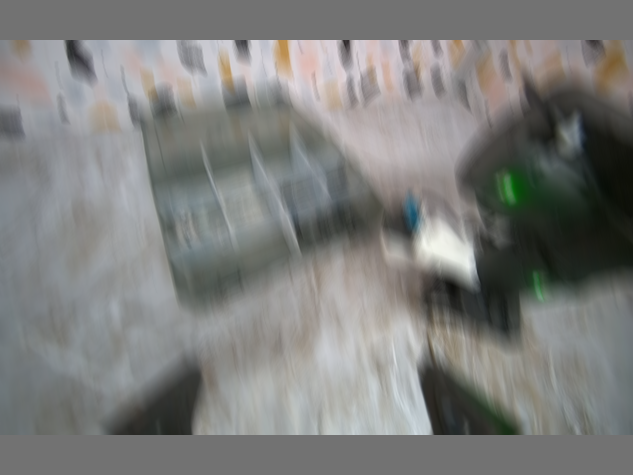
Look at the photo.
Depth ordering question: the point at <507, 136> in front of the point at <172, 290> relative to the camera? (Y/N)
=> Y
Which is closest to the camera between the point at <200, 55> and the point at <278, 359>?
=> the point at <278, 359>
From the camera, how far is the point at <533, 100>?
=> approximately 5.3 inches
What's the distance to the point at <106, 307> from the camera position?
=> approximately 10.4 inches
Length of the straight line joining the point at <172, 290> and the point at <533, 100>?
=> approximately 14.6 inches
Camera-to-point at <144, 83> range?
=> approximately 16.3 inches
